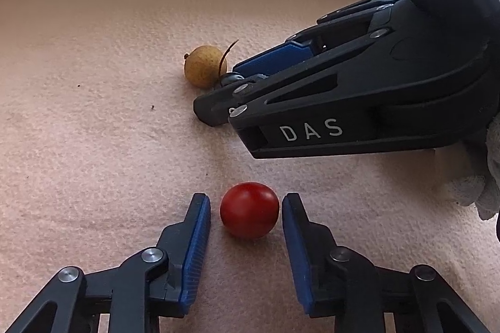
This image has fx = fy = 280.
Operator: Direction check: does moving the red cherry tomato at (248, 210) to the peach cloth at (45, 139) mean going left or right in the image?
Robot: Left
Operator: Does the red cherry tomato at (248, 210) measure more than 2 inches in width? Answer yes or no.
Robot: No
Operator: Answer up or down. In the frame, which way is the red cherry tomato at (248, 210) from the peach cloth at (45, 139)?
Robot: Down
